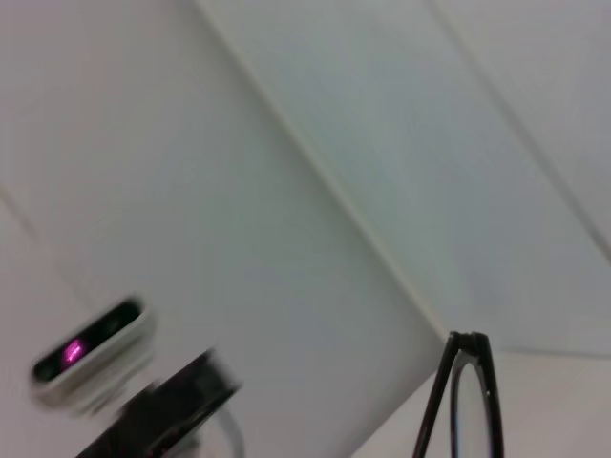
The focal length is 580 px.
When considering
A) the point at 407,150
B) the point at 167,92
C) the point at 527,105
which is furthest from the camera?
the point at 167,92

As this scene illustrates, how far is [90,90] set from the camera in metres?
0.78

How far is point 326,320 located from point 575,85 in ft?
1.70

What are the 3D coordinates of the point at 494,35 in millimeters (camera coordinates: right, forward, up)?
(145, 466, 156)

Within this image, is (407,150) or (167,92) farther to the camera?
(167,92)

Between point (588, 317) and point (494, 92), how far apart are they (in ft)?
0.87

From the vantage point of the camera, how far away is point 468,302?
777 millimetres

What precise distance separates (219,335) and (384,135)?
360mm

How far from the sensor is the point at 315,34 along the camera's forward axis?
2.146ft

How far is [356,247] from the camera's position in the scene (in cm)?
88.6

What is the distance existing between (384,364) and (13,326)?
513mm

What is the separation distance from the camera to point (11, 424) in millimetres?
718

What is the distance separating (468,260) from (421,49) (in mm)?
283

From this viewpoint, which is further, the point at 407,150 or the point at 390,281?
the point at 390,281

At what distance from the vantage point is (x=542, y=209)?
551mm

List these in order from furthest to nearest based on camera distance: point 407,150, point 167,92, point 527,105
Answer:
point 167,92 > point 407,150 > point 527,105

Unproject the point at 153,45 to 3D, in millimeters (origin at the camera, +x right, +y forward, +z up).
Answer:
(-222, 813, 259)

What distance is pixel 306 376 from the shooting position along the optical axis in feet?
2.77

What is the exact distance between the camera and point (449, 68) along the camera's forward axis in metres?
0.53

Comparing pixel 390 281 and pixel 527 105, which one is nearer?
pixel 527 105

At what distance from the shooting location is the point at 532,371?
71.1 cm

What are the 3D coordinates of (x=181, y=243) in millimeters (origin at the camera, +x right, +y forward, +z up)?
(-181, 803, -18)

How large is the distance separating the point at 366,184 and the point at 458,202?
16.5 centimetres
